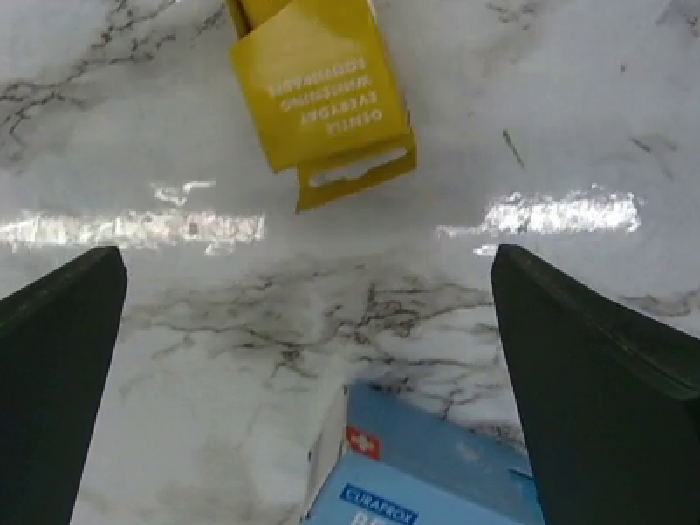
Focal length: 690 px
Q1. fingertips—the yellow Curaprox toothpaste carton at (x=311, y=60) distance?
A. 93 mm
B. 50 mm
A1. B.

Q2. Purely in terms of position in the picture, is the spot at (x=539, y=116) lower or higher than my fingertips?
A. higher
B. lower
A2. A.

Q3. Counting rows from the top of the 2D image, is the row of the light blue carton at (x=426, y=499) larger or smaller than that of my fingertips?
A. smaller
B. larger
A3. B.

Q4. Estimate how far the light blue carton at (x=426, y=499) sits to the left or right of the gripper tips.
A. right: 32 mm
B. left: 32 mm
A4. A.

